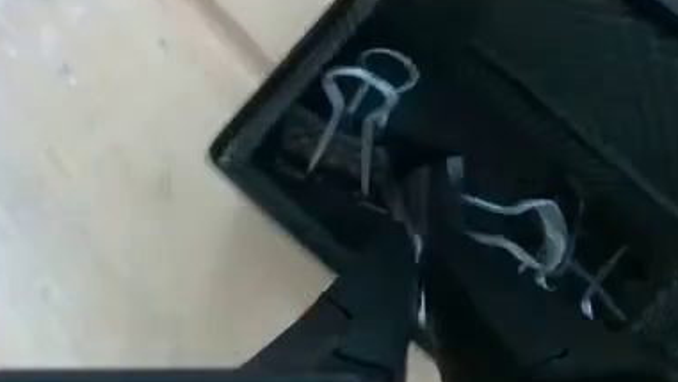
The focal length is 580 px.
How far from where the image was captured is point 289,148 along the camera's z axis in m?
0.138

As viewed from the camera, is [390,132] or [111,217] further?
[111,217]

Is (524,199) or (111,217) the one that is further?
(111,217)

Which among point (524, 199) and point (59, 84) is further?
point (59, 84)

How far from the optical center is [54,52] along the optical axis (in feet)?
0.539

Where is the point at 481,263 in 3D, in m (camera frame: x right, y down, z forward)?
(0.021, 0.011, 0.086)

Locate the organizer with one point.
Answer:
(643,119)

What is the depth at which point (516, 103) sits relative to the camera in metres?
0.128

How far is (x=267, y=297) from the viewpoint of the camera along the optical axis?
0.158m

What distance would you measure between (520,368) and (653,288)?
0.300 feet

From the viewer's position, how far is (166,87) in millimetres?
161

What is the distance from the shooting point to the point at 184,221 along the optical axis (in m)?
0.160

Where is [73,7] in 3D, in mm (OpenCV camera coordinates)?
(-74, -52, 164)

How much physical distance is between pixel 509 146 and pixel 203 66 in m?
0.085

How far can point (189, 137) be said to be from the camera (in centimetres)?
16.0

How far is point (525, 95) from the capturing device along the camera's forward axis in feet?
0.406

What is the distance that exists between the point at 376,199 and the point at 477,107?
0.033 metres

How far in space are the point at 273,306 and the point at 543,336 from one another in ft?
0.339
